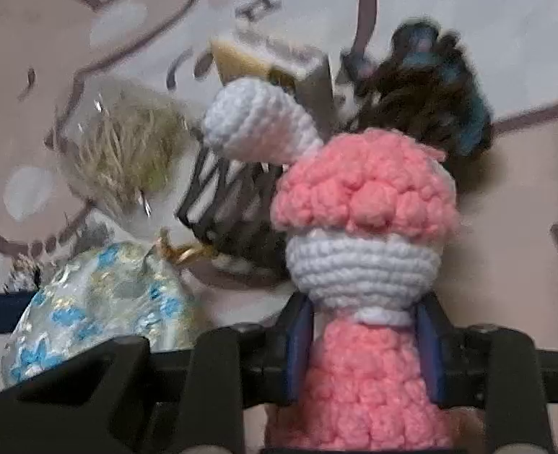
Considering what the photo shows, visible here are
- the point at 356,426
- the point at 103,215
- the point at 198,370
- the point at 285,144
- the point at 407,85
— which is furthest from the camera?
the point at 103,215

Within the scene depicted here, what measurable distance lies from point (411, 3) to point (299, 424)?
10.94 inches

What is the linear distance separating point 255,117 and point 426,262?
5.5 cm

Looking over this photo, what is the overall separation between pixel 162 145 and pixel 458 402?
25.3 centimetres

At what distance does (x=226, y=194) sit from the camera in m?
0.248

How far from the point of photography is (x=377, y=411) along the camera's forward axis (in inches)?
4.52

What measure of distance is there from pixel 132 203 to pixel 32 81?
0.243 m

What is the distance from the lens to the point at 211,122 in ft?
0.444

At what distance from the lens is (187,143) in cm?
32.4

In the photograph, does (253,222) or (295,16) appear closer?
(253,222)

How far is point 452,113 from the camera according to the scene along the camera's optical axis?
0.206 metres

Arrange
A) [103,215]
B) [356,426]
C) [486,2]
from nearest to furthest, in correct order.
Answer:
[356,426] → [486,2] → [103,215]

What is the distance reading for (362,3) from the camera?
1.072ft

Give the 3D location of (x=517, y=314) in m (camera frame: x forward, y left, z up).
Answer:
(0.207, -0.098, -0.038)

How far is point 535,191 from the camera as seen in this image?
9.00 inches

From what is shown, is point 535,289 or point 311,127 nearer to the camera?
point 311,127

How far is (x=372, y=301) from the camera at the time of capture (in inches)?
4.97

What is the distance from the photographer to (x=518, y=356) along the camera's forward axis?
8.4 cm

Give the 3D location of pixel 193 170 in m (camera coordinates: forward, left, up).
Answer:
(0.289, 0.047, 0.030)

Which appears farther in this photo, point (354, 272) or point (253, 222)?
point (253, 222)

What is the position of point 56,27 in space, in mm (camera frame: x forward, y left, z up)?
(486, 232, 192)

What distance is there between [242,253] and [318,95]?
8.6cm

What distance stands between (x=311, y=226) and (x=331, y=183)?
0.012 metres
